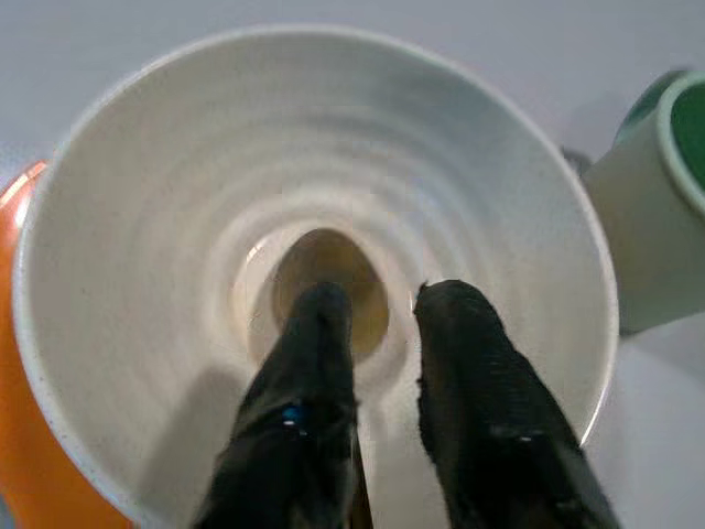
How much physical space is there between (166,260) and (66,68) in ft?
0.410

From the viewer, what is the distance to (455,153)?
0.169 metres

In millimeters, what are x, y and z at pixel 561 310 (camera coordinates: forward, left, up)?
(147, -69, -16)

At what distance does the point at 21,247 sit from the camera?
10.6 cm

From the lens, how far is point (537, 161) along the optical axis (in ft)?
0.505

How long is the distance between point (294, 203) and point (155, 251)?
0.181ft

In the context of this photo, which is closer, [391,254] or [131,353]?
[131,353]

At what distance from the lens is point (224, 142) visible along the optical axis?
160mm

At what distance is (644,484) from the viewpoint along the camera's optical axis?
0.590 feet

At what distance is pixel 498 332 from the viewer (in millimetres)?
75

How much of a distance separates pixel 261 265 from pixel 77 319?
0.219ft

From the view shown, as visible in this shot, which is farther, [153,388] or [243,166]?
[243,166]

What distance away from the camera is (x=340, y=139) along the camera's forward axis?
172mm

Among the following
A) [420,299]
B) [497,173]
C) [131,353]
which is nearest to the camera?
[420,299]

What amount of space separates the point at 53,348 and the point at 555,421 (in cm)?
10.7

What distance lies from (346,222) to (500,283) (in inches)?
2.53

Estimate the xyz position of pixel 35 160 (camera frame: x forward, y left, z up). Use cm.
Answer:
(17.9, 12.8, 4.1)

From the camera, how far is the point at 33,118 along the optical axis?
0.621 feet

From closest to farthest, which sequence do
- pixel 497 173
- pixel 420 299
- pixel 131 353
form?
pixel 420 299
pixel 131 353
pixel 497 173

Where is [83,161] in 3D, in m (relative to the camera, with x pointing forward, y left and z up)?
(0.124, 0.075, 0.028)

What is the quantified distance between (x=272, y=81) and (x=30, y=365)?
0.366 feet

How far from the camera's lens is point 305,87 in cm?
15.9
